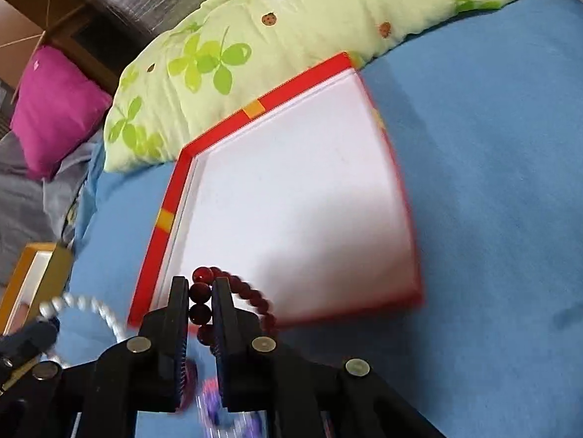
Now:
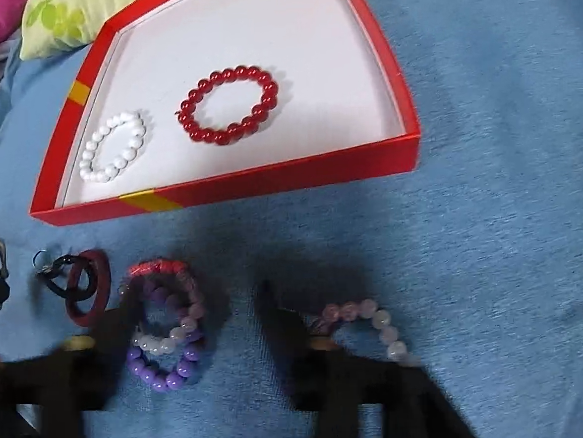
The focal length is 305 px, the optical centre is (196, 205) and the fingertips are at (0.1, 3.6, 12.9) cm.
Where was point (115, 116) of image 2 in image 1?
[199, 242]
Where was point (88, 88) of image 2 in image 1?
[172, 214]
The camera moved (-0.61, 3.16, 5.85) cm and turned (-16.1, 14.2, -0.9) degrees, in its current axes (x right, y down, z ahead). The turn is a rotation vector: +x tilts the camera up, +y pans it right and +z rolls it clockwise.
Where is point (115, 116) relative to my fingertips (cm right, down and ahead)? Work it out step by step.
Same point in image 1: (199, 242)
Lens distortion: too large to triangulate
Depth ≈ 23.9 cm
Right of the camera ≈ -6.7 cm
Down from the camera ≈ -7.3 cm
From the fingertips = (right, down, depth) - fingertips = (-6.7, -7.3, 23.9) - (0.1, 3.6, 12.9) = (-6.8, -10.9, 11.0) cm
Between the fingers? no
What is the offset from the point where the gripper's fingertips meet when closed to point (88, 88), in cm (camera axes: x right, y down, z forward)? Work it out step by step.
Same point in image 1: (172, 214)
Lens distortion: too large to triangulate
Depth ≈ 29.6 cm
Right of the camera ≈ -11.6 cm
Down from the camera ≈ -12.5 cm
From the fingertips = (right, down, depth) - fingertips = (-11.6, -12.5, 29.6) - (0.1, 3.6, 12.9) = (-11.7, -16.1, 16.7) cm
Between the fingers? no
